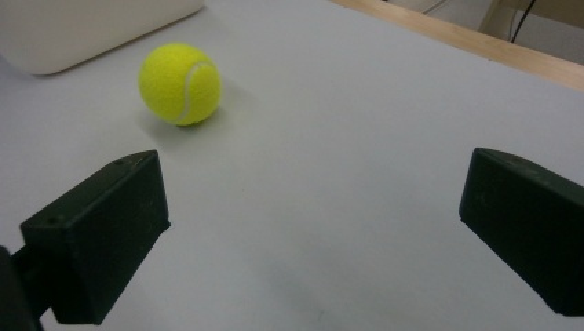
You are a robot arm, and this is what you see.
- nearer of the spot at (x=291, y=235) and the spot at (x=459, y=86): spot at (x=291, y=235)
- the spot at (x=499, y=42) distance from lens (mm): 392
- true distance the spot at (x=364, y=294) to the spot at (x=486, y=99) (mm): 231
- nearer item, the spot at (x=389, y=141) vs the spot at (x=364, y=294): spot at (x=364, y=294)
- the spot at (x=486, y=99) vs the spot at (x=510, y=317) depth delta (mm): 123
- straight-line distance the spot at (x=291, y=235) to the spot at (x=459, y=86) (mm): 235
